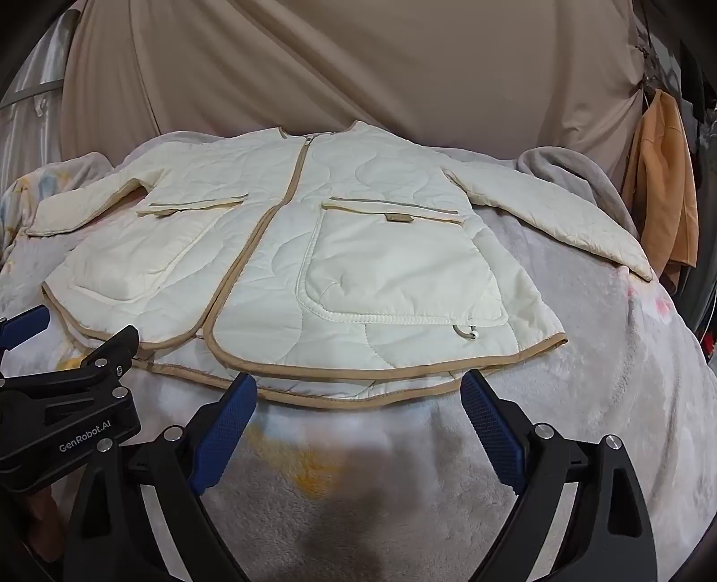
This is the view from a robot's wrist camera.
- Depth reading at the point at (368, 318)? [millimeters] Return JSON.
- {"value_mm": 159}
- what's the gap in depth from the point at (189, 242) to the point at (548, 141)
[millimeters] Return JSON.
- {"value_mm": 212}
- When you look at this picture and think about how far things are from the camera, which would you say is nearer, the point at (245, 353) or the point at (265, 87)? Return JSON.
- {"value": "point at (245, 353)"}
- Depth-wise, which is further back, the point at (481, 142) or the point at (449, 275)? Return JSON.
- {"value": "point at (481, 142)"}
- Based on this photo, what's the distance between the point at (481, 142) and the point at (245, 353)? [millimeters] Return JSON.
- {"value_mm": 585}
